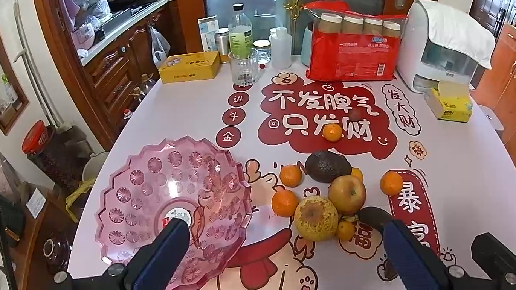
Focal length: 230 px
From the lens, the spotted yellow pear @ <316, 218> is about 330 millimeters away.
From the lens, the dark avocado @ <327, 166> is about 401 millimeters away.
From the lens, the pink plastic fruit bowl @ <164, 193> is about 394 millimeters away.
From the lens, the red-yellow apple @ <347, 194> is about 361 millimeters away.
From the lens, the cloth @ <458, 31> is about 445 millimeters away.
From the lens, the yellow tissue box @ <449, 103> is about 540 millimeters away.
